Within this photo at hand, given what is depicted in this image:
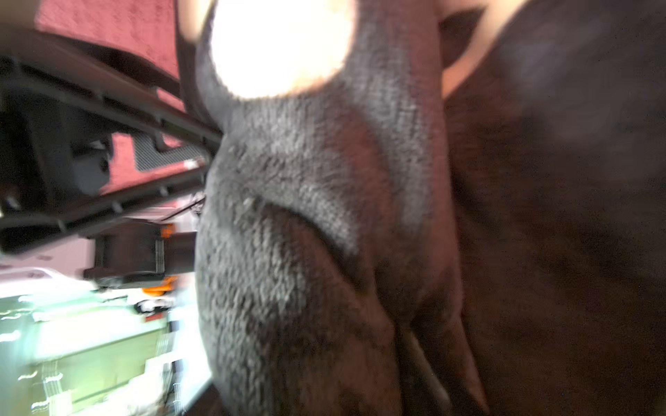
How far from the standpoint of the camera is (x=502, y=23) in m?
0.072

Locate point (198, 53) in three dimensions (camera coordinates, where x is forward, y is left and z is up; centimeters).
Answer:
(7.4, 4.1, 4.5)

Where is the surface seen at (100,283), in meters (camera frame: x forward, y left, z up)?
(0.278, 0.272, -0.087)

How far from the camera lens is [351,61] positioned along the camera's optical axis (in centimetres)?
6.5

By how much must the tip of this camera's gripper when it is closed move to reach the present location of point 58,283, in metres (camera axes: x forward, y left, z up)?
(0.176, 0.316, -0.035)

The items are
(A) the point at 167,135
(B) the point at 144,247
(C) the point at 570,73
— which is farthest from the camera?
(B) the point at 144,247

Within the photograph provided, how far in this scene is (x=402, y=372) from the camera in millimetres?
71

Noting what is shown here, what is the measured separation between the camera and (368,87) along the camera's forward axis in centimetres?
6.6

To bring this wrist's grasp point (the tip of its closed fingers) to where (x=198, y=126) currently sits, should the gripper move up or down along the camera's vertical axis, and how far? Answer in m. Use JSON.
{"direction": "up", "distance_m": 0.079}

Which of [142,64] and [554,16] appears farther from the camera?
[142,64]

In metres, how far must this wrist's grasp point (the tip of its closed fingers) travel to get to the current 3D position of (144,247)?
0.336

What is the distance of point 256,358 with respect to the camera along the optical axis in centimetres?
5.5

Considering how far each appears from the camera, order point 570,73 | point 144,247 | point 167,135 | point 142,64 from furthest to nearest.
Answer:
1. point 144,247
2. point 142,64
3. point 167,135
4. point 570,73

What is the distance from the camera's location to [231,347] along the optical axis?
0.057 m

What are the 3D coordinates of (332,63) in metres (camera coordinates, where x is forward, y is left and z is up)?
(0.065, -0.001, 0.037)

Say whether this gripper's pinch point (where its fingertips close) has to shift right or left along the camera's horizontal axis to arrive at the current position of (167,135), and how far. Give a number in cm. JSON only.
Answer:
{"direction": "left", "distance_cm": 6.1}

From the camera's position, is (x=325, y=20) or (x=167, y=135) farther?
(x=167, y=135)

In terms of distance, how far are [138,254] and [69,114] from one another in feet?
0.955

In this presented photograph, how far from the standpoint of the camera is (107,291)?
11.33 inches

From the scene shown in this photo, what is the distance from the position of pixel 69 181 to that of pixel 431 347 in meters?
0.140

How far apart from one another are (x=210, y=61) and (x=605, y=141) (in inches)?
4.29

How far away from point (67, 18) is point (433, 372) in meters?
0.638

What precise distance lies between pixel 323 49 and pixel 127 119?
7.2 cm

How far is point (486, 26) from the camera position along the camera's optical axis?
76 millimetres

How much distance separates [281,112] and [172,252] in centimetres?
37.1

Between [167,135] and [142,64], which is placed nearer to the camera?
[167,135]

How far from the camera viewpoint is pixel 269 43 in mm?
64
